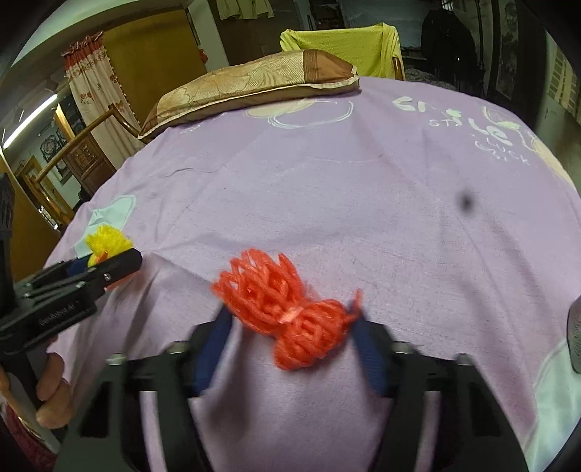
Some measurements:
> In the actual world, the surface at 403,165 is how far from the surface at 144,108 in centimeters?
212.6cm.
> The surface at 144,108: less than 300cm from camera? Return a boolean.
True
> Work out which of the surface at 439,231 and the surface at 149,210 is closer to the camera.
The surface at 439,231.
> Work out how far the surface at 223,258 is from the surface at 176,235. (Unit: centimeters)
7.1cm.
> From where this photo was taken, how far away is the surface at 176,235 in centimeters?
19.8cm.
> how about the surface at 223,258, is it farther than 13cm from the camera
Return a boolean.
True
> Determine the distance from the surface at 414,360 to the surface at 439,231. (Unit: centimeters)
10.9cm.
